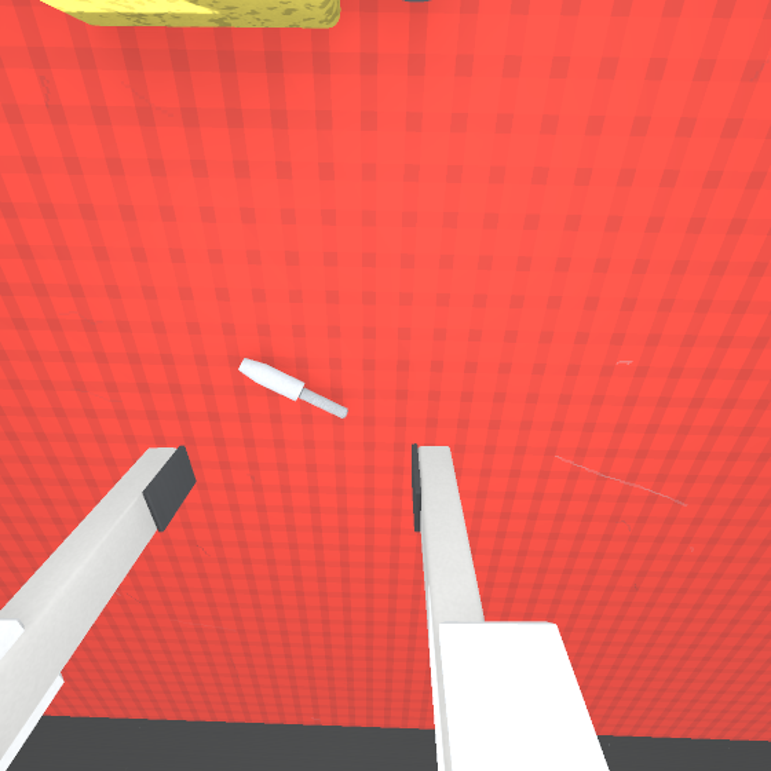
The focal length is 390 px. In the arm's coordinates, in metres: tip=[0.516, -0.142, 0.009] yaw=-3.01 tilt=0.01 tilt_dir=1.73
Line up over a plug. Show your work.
Plug: at (288, 386)
Going straight down, the gripper lands at: (315, 416)
Gap right in the image ≈ -0.007 m
Gap up in the image ≈ 0.016 m
Image right, in the arm's axes = (cos(yaw), sin(yaw)) = (cos(-3.01), sin(-3.01)) = (-0.991, -0.131)
Image up, in the arm's axes = (-sin(yaw), cos(yaw)) = (0.131, -0.991)
Move = gap right * image right + gap up * image up = -0.007 * (-0.991, -0.131) + 0.016 * (0.131, -0.991) = (0.009, -0.015) m
Target = tip + move = (0.516, -0.142) + (0.009, -0.015) = (0.525, -0.157) m
Distance to move = sqrt(0.009^2 + (-0.015)^2) = 0.017 m
Lined up already (within 0.02 m)? 0.017 < 0.02, so yes
